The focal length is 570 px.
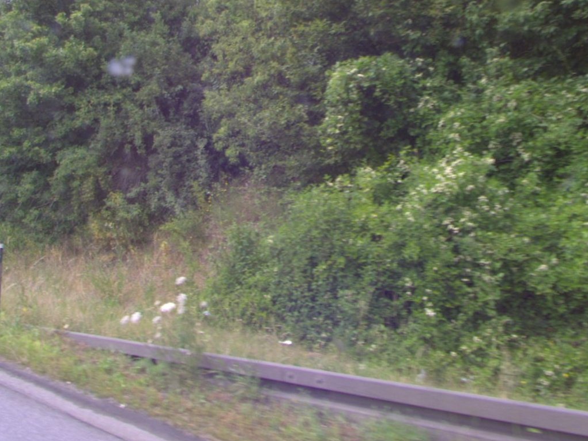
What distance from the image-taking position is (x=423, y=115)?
771cm

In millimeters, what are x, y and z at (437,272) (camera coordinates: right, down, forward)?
(1512, 528, 6177)

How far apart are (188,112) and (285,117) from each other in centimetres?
367

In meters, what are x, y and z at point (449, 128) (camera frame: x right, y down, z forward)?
(2.00, -1.15, 7.42)

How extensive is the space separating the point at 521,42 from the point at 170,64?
7485mm

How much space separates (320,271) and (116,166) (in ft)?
23.4

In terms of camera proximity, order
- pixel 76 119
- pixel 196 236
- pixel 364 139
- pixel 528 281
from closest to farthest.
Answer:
pixel 528 281 → pixel 364 139 → pixel 196 236 → pixel 76 119

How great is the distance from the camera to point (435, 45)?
26.2ft

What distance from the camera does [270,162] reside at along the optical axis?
10.9 meters

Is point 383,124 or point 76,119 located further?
point 76,119

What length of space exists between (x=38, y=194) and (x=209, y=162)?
479 cm

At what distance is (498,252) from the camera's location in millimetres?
6104

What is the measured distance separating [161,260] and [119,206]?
1620 millimetres

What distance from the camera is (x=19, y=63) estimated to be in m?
13.8

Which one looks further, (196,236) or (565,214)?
(196,236)

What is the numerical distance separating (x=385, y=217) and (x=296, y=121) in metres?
3.64

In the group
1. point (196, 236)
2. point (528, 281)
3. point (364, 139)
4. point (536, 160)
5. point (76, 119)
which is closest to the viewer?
point (528, 281)

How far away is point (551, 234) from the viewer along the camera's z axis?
635 centimetres

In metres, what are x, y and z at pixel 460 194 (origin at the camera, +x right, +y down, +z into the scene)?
(1.77, -0.27, 6.16)

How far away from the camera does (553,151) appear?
6875mm

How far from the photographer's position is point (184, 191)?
1155 centimetres

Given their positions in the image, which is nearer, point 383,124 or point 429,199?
point 429,199

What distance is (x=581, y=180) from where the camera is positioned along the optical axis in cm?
683
